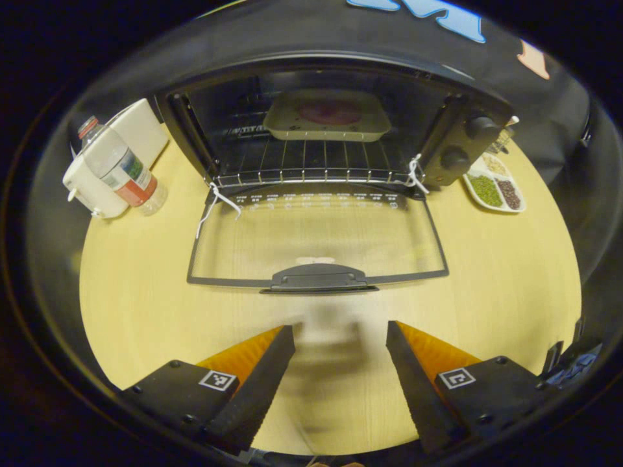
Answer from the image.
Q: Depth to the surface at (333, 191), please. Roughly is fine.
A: ~0.27 m
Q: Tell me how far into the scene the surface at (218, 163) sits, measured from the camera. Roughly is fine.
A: ~0.22 m
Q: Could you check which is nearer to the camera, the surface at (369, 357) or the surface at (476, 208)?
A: The surface at (369, 357)
